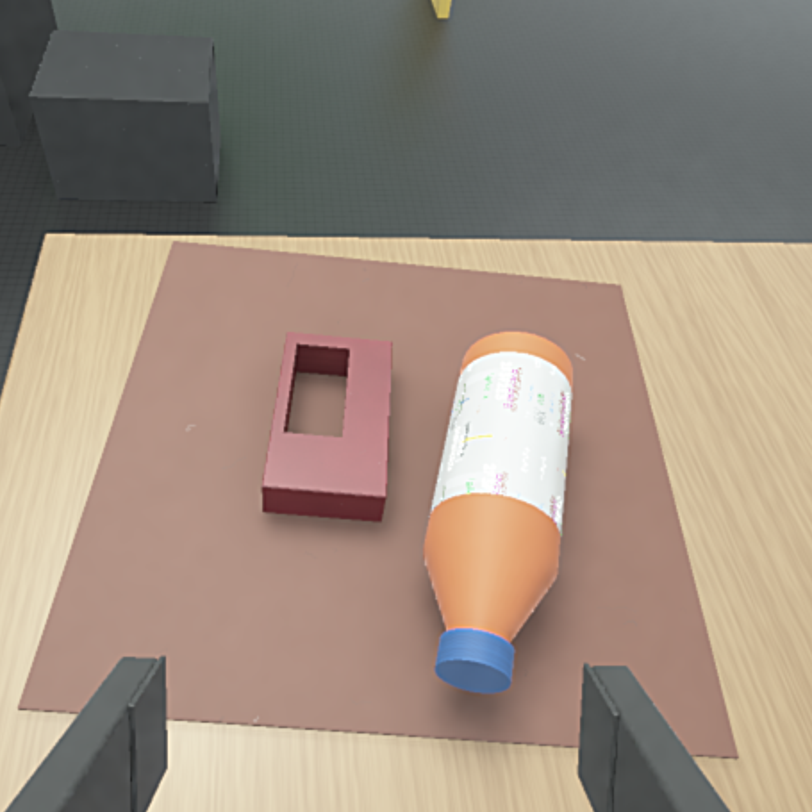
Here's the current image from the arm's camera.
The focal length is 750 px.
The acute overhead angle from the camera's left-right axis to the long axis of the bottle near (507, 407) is 79°.
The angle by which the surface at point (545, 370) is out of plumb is 70°.
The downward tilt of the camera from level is 50°.
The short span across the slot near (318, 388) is 2.9 cm.
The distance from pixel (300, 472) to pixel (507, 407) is 10.1 cm.
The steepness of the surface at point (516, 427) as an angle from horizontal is 1°.
